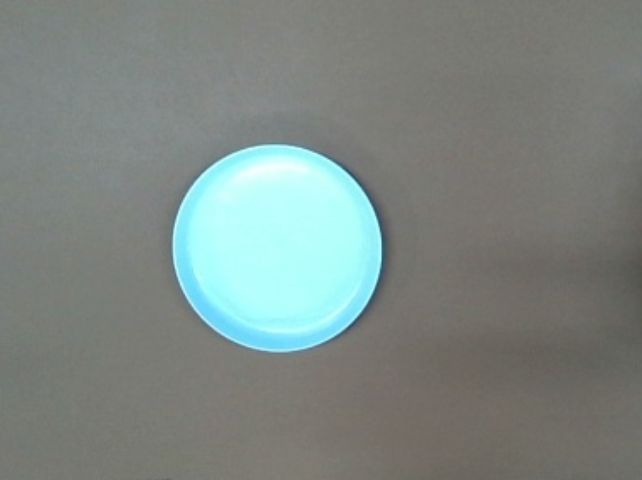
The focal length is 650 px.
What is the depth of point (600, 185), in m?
0.596
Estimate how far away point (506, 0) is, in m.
0.569
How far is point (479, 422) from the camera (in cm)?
62.7
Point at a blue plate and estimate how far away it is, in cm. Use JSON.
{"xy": [276, 229], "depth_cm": 59.1}
